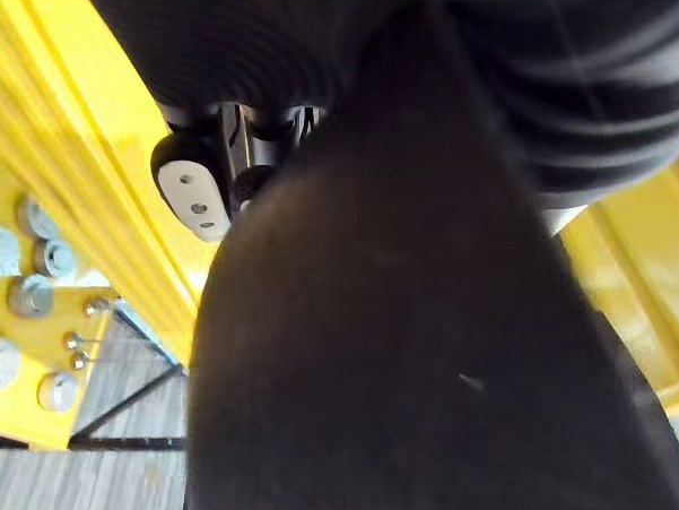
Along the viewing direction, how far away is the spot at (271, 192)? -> 8.7 centimeters
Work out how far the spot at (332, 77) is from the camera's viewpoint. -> 6.8 centimeters
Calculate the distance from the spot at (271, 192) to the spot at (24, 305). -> 84.9 centimeters
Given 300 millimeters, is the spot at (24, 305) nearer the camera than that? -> No
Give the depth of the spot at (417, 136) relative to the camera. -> 6.2 centimeters
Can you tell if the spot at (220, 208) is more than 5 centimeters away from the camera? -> Yes
